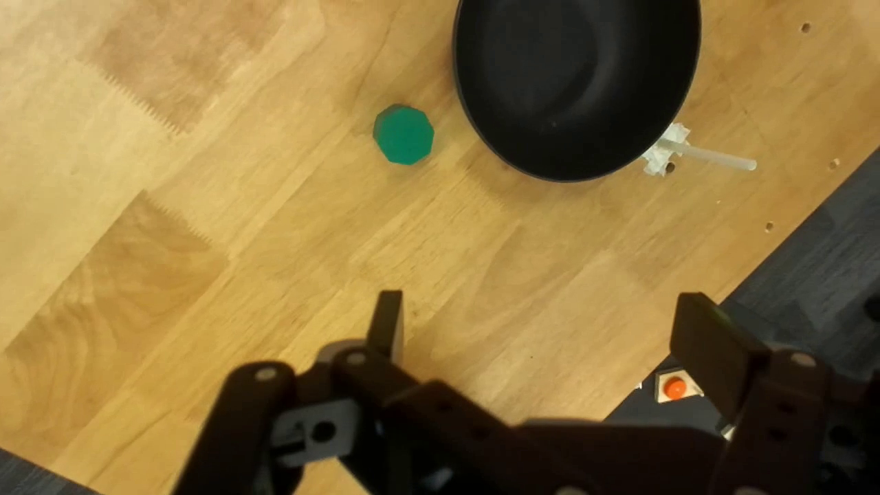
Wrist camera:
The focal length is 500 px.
width (the green block) (centimeters): 4
the green block range from camera (centimeters): 34
camera depth of the black bowl (centimeters): 39
